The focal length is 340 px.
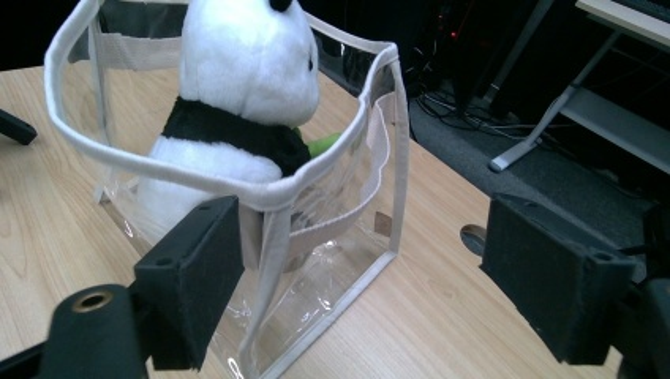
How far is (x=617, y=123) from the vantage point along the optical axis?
1536 mm

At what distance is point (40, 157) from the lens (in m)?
0.37

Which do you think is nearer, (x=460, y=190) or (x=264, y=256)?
(x=264, y=256)

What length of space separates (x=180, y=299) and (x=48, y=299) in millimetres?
298

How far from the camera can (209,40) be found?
0.692ft

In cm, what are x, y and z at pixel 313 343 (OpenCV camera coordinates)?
(-1.8, 13.1, 29.1)

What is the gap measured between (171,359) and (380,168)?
16.2 centimetres

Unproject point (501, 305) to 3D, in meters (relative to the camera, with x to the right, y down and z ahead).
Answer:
(0.175, 0.122, 0.357)

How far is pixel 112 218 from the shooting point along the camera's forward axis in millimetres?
333

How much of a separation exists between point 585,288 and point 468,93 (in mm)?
1725

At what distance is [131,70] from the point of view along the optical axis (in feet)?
0.87

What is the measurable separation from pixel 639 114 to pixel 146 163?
2.06 metres

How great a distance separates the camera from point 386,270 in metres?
0.36

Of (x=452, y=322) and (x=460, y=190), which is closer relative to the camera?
(x=452, y=322)

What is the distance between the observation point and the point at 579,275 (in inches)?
2.53

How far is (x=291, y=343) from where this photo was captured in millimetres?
286

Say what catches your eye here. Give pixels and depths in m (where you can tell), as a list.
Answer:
- bag [348, 168]
- panda [239, 87]: 0.214 m

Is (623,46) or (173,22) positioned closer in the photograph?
(173,22)
